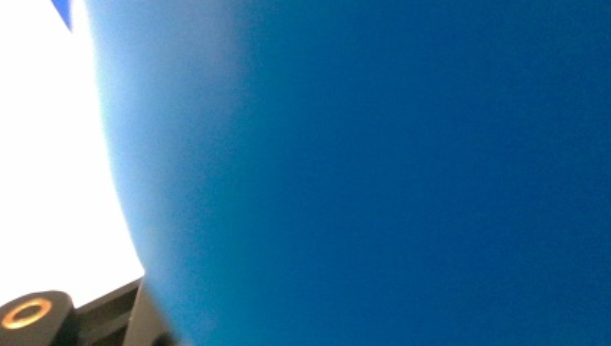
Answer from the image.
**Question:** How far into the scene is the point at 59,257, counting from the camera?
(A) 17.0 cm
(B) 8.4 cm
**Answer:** (A)

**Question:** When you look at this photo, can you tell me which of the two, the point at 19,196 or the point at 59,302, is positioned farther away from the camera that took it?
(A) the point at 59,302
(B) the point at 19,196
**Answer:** (B)

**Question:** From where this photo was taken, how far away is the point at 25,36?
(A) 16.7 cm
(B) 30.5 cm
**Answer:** (B)

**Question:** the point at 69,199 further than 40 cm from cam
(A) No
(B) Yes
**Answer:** (A)

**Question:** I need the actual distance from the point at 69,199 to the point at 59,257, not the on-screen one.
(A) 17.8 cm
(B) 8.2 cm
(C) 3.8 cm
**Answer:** (C)

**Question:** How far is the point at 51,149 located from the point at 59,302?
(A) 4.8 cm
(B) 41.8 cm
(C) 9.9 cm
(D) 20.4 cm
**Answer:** (D)

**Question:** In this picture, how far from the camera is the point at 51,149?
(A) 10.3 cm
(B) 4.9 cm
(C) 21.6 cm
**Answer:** (C)

